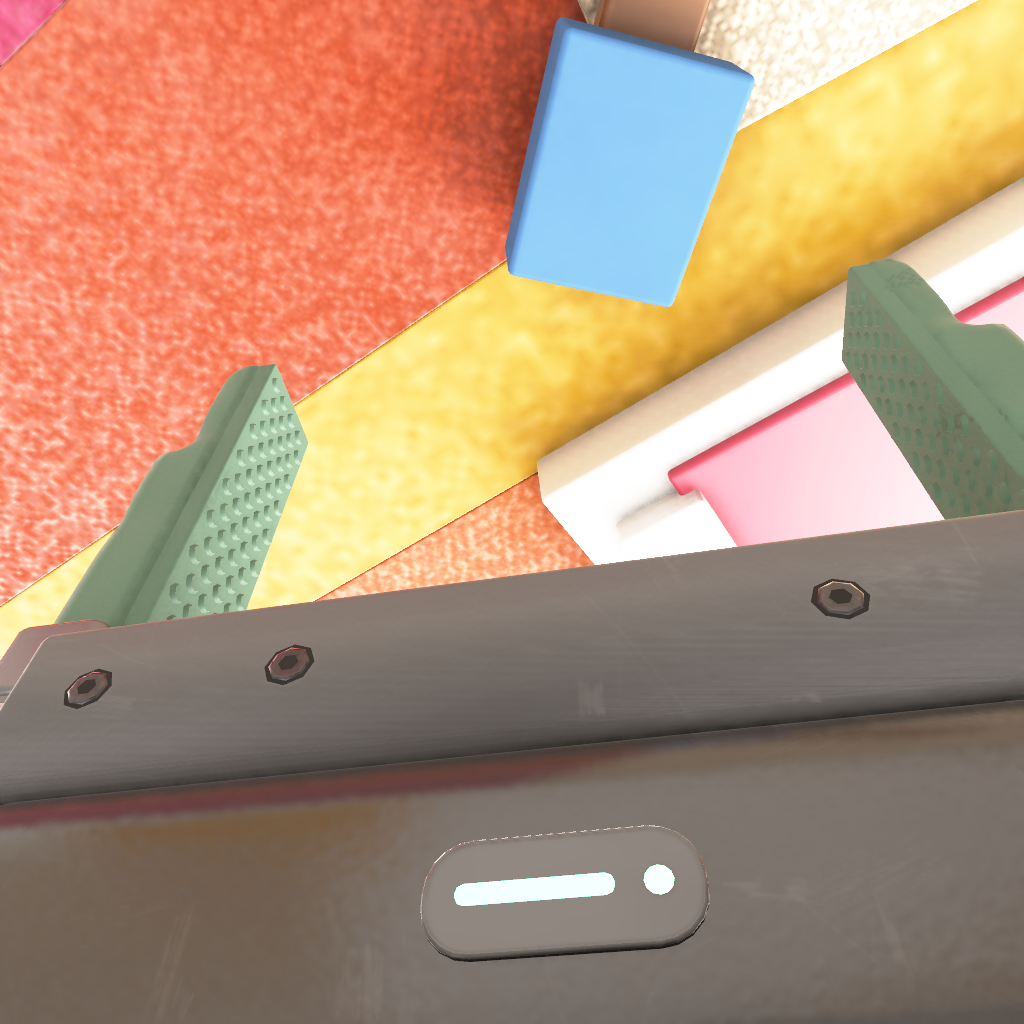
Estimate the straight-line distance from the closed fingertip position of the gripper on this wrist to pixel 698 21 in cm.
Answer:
12.5

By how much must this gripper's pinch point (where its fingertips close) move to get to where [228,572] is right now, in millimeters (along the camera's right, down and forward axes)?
(-55, 40, -31)

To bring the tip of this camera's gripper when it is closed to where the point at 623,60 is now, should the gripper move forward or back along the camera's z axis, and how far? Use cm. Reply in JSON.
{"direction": "forward", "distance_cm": 4.2}

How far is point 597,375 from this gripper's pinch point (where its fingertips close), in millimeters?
144

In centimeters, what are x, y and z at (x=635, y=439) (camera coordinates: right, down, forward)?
(4.5, -2.7, 29.4)

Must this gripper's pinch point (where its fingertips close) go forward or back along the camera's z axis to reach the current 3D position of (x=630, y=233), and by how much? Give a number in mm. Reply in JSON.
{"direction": "forward", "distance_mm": 69}

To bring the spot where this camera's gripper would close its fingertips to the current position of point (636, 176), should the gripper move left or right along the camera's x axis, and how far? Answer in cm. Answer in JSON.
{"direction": "right", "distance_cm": 2.5}

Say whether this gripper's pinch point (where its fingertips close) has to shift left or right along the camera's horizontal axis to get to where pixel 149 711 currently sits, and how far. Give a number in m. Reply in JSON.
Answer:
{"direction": "left", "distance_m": 0.043}

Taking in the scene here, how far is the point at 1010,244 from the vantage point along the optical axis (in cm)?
25.1

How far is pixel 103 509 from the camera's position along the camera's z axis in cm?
32.6

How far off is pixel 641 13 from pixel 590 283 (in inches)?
2.79

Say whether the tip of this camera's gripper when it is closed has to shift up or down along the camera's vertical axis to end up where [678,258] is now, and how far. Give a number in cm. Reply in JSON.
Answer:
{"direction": "up", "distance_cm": 4.4}

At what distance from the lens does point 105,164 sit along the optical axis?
0.247 meters

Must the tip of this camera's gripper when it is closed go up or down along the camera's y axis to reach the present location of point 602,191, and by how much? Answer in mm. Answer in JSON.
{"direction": "up", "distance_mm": 59}

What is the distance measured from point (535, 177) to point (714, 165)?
0.049 m

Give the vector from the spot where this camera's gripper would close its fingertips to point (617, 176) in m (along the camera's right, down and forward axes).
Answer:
(0.020, -0.062, 0.059)

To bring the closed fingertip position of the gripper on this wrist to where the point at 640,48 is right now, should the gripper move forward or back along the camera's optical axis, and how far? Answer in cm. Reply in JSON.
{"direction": "forward", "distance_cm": 4.1}

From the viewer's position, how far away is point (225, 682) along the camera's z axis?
7.6 cm

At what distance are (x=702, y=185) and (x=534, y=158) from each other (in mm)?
47

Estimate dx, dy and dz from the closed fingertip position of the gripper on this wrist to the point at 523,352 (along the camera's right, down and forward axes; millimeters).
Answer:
(-5, -28, 133)
